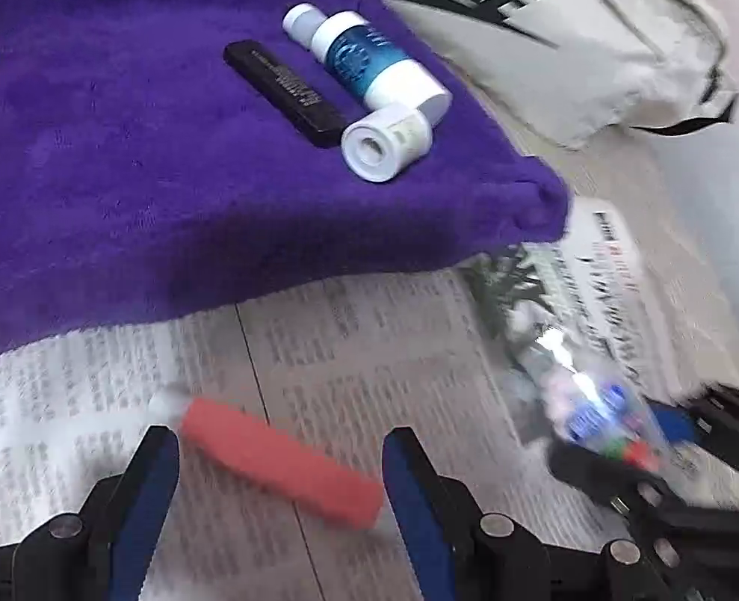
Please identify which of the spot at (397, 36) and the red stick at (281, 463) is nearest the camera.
red stick at (281, 463)
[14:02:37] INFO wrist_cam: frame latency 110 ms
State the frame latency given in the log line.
110 ms
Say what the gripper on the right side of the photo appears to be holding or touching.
A clear bag of colourful items
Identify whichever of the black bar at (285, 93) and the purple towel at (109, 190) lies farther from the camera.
black bar
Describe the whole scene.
A purple towel lies over printed newspaper pages, with a blue and white bottle, a black bar and a white roll on top of it. Below the towel, a reddish cylinder with pale ends is between the dark gripper fingers at the bottom edge. On the right are a second gripper by a clear bag of colourful items and, higher up, a pale bag with black markings.
